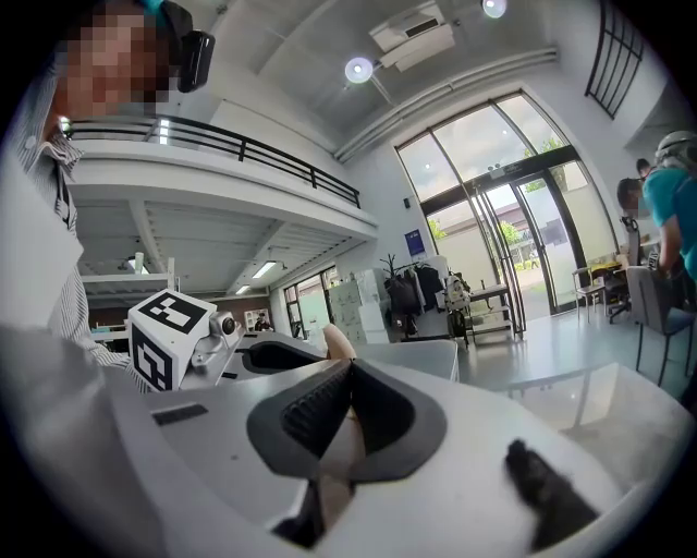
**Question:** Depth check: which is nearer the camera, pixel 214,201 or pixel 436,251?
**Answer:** Looks like pixel 214,201.

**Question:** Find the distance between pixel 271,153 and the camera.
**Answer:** 2.19m or so.

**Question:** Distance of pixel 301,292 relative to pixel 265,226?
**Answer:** Roughly 3.29m in a straight line.

